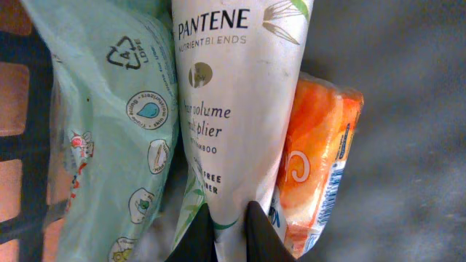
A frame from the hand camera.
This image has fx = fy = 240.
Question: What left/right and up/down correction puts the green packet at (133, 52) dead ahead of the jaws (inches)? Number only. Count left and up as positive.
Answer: [2, 2]

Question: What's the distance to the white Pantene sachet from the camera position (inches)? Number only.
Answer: 3

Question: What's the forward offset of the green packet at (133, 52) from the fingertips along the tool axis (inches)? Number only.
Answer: 1

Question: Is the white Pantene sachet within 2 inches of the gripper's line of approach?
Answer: no

